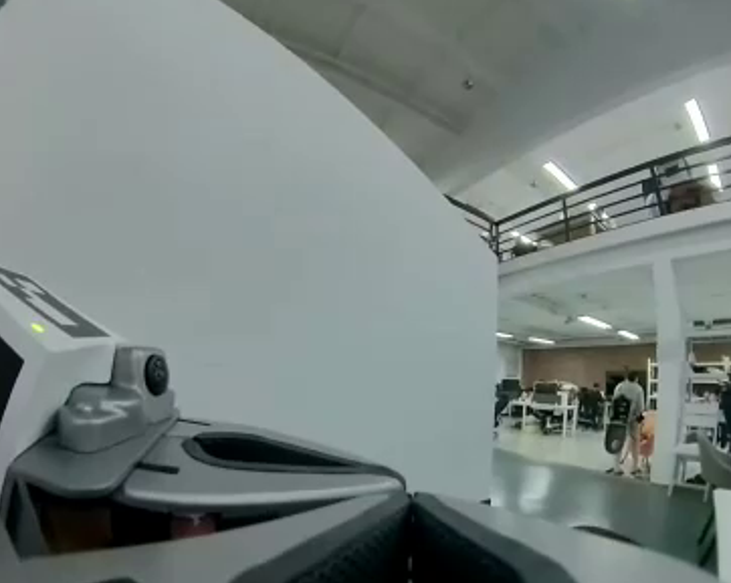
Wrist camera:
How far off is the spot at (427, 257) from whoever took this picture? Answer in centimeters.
about 187.4 centimeters
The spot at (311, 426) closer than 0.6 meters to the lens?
no
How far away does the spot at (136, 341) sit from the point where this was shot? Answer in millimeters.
about 1054 millimeters
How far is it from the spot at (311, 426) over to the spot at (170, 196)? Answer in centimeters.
about 120.0 centimeters
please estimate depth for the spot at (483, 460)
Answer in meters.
about 1.831 meters
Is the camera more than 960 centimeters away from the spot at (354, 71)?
no
